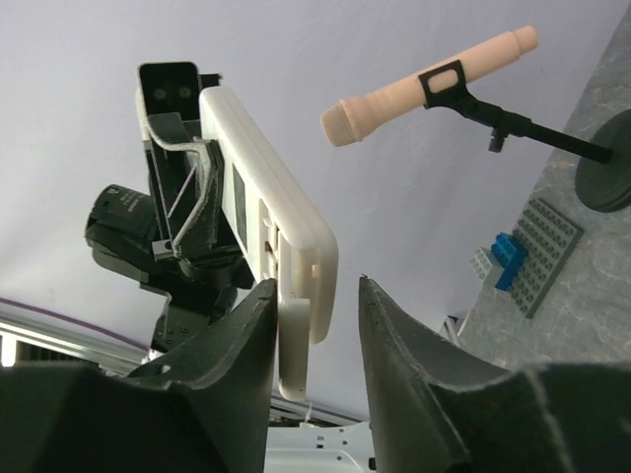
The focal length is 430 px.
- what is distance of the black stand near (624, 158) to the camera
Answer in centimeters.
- ~43.3 centimeters.
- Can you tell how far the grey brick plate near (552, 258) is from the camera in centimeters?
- ~51.4 centimeters.
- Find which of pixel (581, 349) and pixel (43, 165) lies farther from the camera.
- Pixel (43, 165).
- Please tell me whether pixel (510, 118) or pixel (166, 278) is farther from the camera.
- Pixel (510, 118).
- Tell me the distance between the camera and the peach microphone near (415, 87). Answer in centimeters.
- ~43.6 centimeters.
